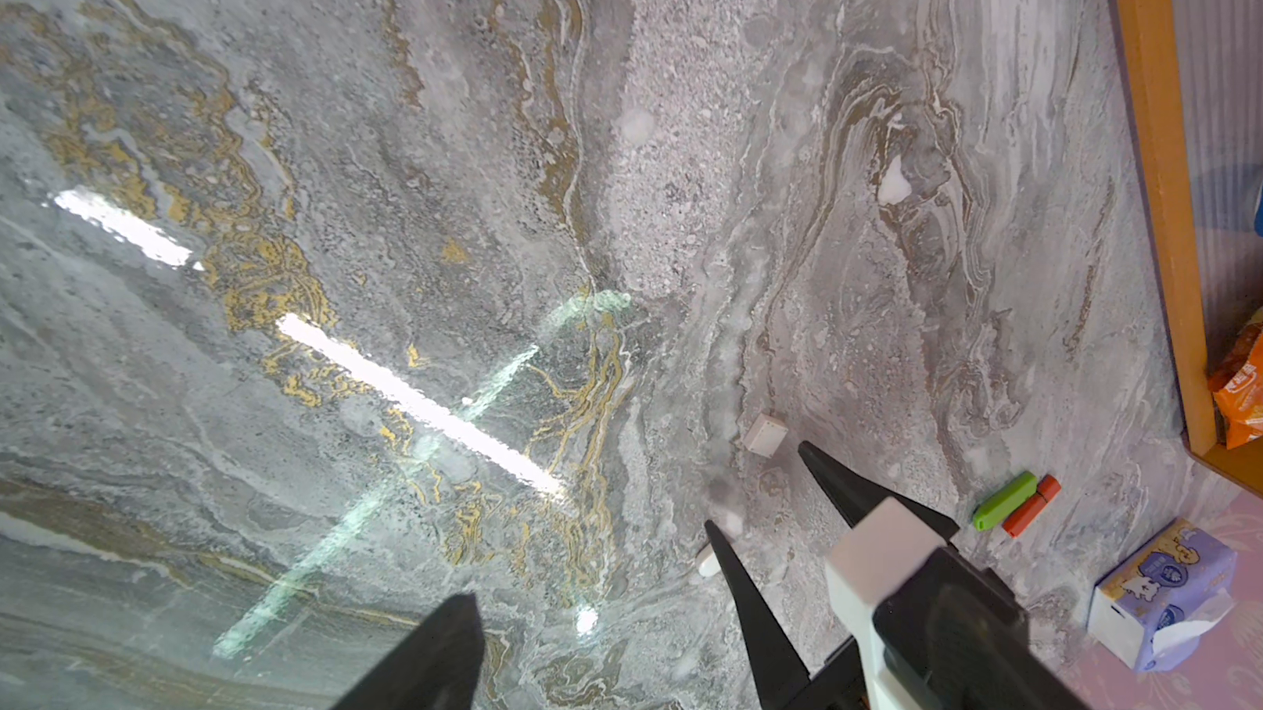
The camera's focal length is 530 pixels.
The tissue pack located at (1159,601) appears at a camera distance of 0.537 metres.
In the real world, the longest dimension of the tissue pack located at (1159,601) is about 0.158 metres.
